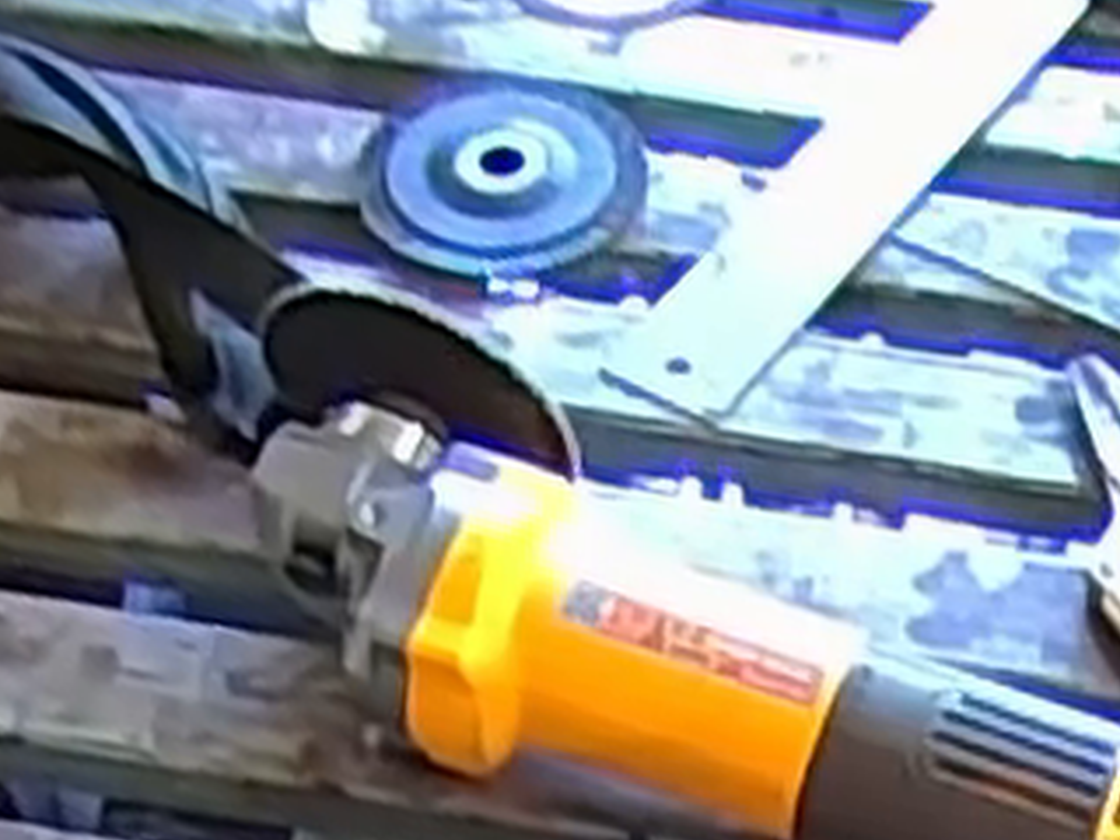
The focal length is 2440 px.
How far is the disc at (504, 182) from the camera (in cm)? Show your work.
Opposite edges: (360, 182), (647, 182)
Real size ≈ 9.6 cm
Apparent size = 647 - 360 = 287 px
Distance = focal length × real size / apparent size = 2440 × 9.6 / 287 = 81.6 cm
